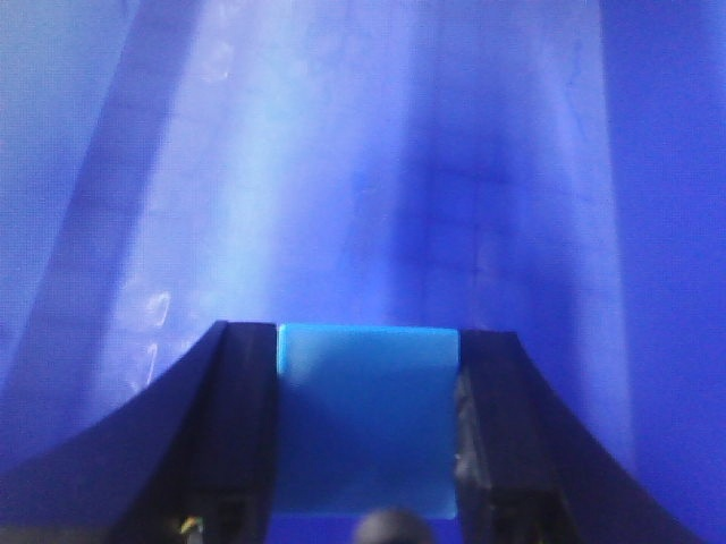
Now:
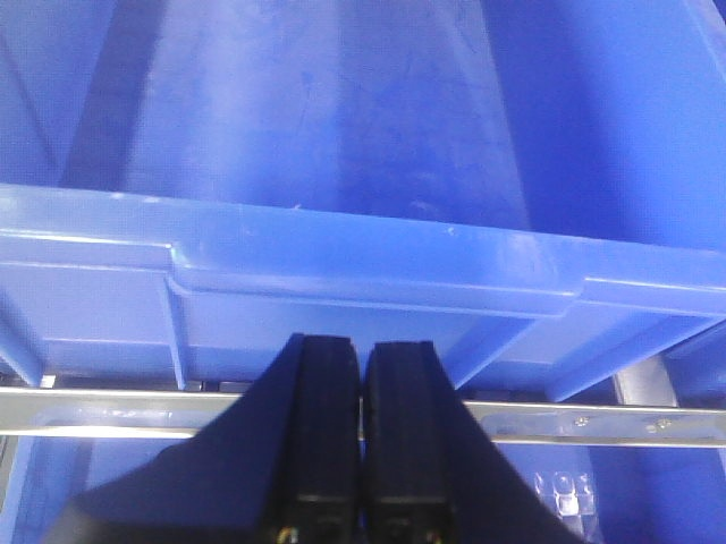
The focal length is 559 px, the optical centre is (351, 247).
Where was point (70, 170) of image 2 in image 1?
[34, 333]
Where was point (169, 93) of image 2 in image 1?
[175, 207]
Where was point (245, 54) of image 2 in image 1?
[281, 144]
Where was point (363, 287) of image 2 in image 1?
out of view
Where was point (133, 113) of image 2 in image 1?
[125, 240]
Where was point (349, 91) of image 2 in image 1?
[412, 203]
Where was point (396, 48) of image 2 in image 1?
[480, 133]
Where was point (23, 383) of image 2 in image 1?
out of view
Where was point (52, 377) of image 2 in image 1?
out of view
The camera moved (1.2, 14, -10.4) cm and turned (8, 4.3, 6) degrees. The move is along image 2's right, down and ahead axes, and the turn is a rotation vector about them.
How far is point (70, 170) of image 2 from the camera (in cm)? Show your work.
In image 1: (34, 333)
Lens distortion: small
Corrected for the turn = (34, 333) rotated by (-8, -4.3, -6) degrees = (-21, 460)
Disparity in y = 460 - 170 = 290 px
Pixels from centre = 460 - 247 = 213 px
Depth = (focal length * move down - pixels from centre * move ahead) / disparity = (559 * 14 - 213 * (-10.4)) / 290 = (7826 - (-2215.2)) / 290 = 10041.2 / 290 = 34.6 cm
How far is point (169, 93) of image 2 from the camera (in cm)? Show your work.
In image 1: (175, 207)
Lens distortion: small
Corrected for the turn = (175, 207) rotated by (-8, -4.3, -6) degrees = (128, 306)
Disparity in y = 306 - 93 = 213 px
Pixels from centre = 306 - 247 = 59 px
Depth = (focal length * move down - pixels from centre * move ahead) / disparity = (559 * 14 - 59 * (-10.4)) / 213 = (7826 - (-613.6)) / 213 = 8439.6 / 213 = 39.6 cm
